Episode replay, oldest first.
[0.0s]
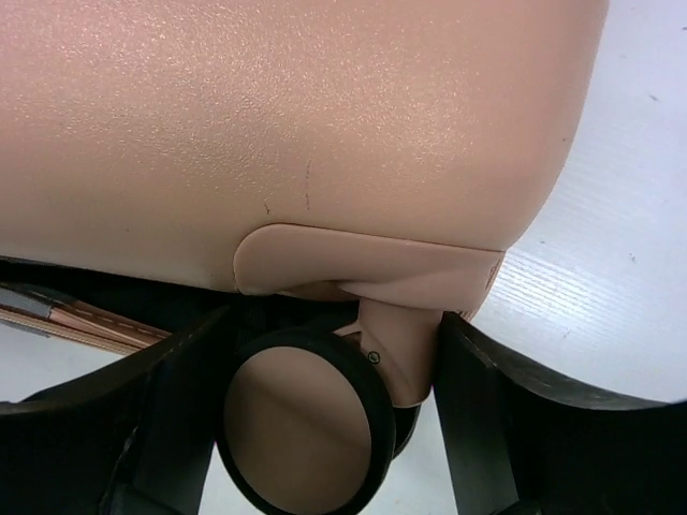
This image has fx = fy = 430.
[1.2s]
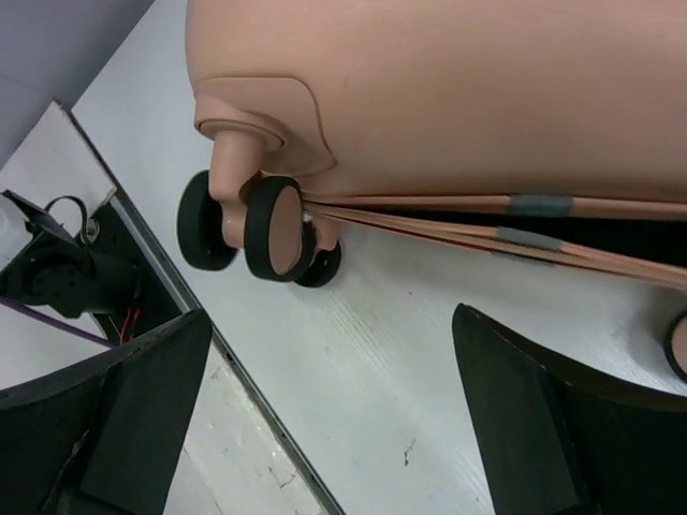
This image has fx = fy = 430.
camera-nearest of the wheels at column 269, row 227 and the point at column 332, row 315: The wheels at column 269, row 227.
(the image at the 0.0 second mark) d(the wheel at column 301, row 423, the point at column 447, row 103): 4 in.
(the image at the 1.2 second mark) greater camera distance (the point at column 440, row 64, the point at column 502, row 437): The point at column 440, row 64.
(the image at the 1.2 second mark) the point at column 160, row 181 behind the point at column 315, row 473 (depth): 4 in.
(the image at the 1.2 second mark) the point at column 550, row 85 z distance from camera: 6 in.
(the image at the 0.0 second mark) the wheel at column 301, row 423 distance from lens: 5 in.
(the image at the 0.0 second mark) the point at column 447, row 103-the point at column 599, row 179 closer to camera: The point at column 447, row 103.
